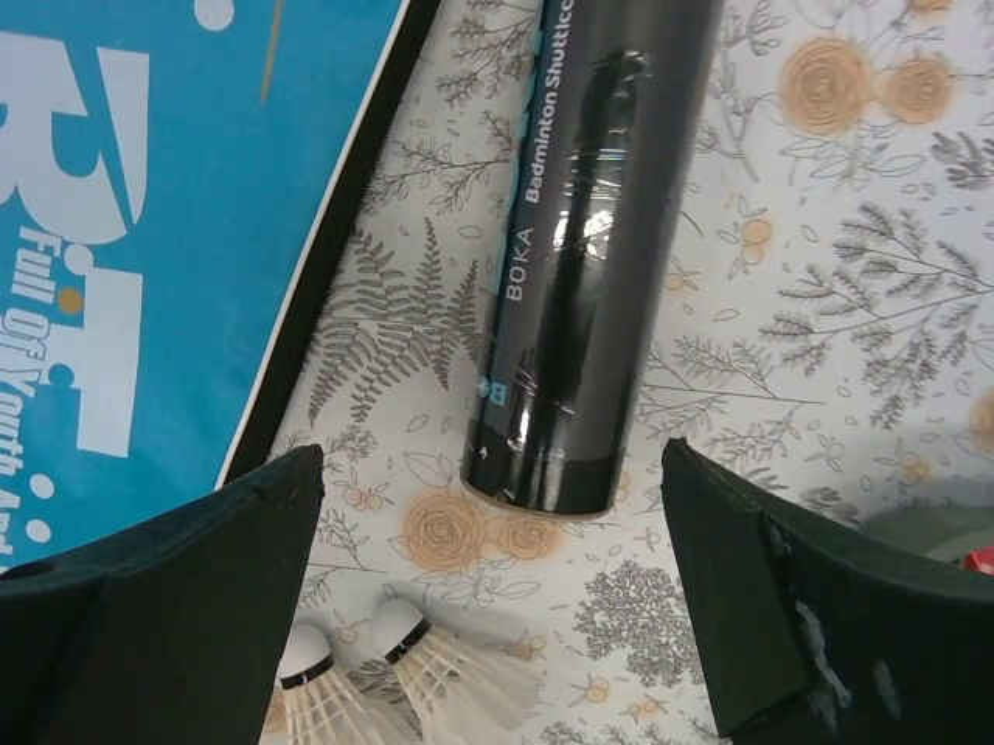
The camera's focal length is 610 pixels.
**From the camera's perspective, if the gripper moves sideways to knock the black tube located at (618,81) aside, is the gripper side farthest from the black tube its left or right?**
left

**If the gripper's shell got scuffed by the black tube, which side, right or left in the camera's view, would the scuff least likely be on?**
left

